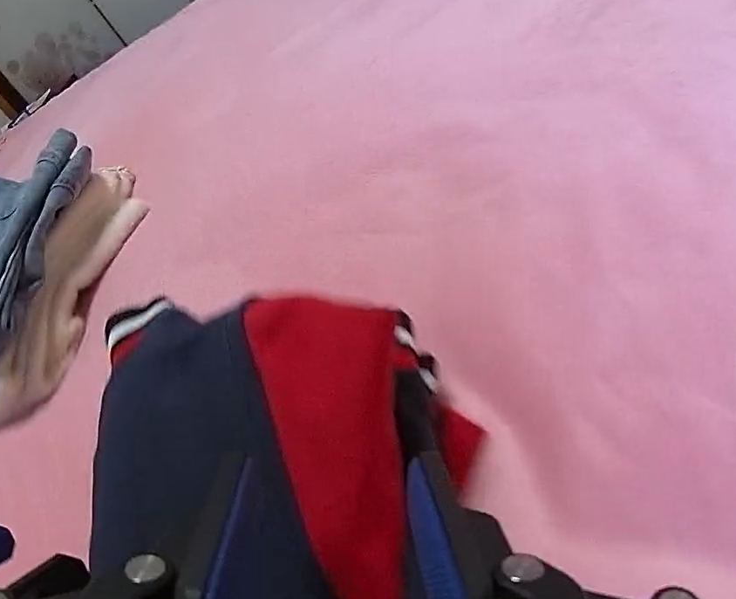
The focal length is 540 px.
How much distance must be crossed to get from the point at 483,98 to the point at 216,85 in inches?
16.20

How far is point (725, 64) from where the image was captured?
25.1cm

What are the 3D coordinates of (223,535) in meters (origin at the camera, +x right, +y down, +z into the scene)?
(-0.024, 0.039, 0.080)

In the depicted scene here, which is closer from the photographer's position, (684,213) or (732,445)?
(732,445)

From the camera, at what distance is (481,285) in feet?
0.80

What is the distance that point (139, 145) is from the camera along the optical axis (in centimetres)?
61.5

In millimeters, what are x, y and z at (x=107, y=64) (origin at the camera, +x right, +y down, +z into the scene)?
(-717, -674, 1267)

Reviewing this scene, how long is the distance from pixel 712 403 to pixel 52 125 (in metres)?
1.40

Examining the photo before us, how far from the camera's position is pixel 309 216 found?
0.34m

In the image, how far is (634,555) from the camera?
0.481 ft

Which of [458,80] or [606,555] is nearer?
[606,555]

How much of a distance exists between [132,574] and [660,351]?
0.19 metres

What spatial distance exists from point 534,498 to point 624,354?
0.07 metres

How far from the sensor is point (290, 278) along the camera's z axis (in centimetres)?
31.0

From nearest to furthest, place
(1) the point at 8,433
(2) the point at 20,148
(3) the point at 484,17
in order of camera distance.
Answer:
1. (1) the point at 8,433
2. (3) the point at 484,17
3. (2) the point at 20,148

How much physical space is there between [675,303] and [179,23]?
1.30 m

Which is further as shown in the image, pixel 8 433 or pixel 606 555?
pixel 8 433

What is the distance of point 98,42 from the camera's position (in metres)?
1.89

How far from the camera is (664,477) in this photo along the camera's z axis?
0.516ft

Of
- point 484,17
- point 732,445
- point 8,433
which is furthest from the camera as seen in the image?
point 484,17

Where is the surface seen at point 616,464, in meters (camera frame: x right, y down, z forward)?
(0.089, 0.057, 0.169)

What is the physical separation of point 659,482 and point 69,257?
451 millimetres

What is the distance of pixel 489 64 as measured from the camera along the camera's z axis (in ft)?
1.18
